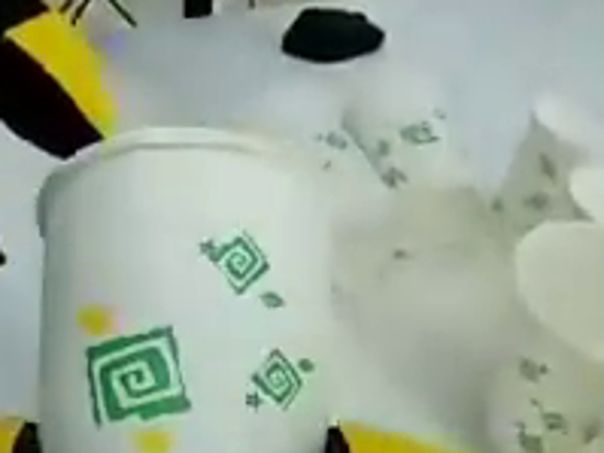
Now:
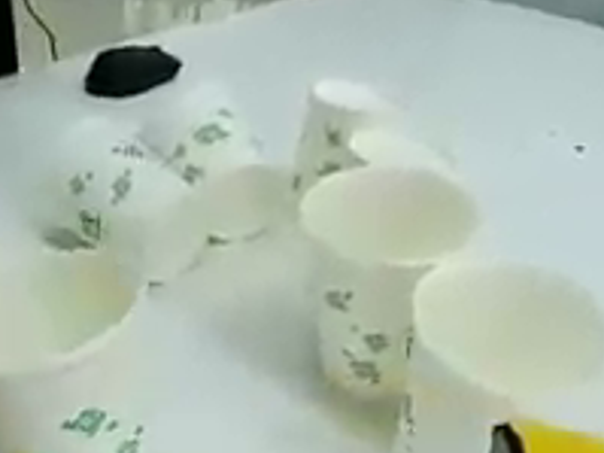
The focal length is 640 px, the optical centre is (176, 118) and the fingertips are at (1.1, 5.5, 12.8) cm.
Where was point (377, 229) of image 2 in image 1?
[596, 314]
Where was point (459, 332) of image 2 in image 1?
out of view
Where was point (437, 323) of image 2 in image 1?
out of view
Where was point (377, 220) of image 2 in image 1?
[598, 304]
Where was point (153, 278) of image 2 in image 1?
[332, 284]
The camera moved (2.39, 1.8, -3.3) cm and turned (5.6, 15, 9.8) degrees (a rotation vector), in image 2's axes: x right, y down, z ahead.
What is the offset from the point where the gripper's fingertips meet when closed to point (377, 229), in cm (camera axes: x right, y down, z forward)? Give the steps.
In image 1: (596, 314)
Lens distortion: too large to triangulate
Depth ≈ 24.3 cm
Right of the camera ≈ 8.0 cm
Down from the camera ≈ 4.4 cm
From the fingertips = (right, down, depth) − fingertips = (8.0, 4.4, 24.3) − (1.1, 5.5, 12.8) = (6.9, -1.1, 11.5) cm
Between the fingers? no
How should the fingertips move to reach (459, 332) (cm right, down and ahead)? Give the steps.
In image 1: out of view, so can't triangulate
Depth ≈ 18.2 cm
Right of the camera ≈ 9.0 cm
Down from the camera ≈ 6.9 cm
From the fingertips = (right, down, depth) − fingertips = (9.0, 6.9, 18.2) − (1.1, 5.5, 12.8) = (7.9, 1.4, 5.4) cm
Between the fingers? no
